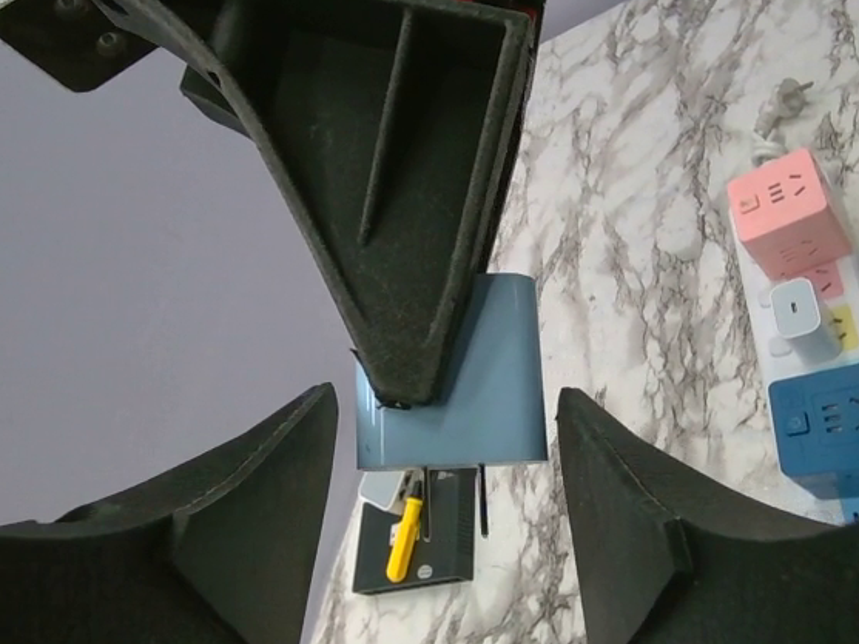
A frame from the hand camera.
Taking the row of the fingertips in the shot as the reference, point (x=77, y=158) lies above it.
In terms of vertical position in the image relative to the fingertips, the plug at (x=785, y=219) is further up.
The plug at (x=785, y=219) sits 13.7 inches from the gripper's fingertips.
